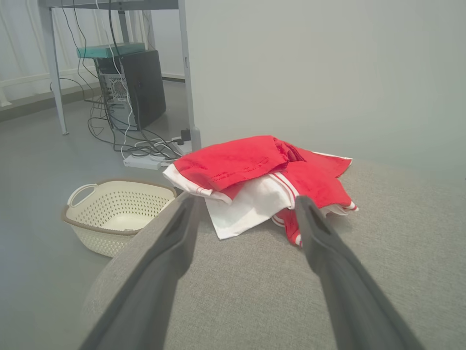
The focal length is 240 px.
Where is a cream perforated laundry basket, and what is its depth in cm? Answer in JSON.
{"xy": [110, 214], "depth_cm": 85.0}
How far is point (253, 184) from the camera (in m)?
0.30
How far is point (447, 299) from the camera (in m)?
0.23
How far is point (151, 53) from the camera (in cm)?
172.9
